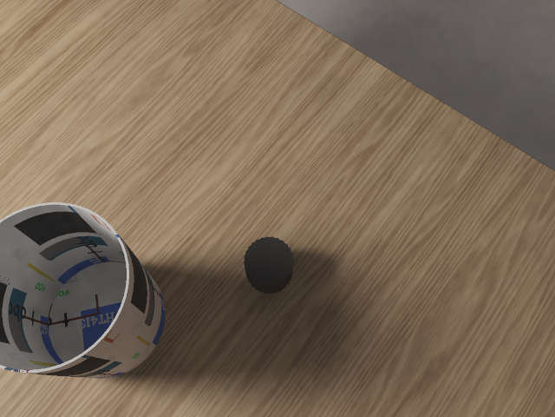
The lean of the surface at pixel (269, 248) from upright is 90°.
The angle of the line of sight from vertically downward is 21°.
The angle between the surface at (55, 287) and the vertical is 4°.
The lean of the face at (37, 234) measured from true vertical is 2°.
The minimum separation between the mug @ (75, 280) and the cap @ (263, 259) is 63mm.
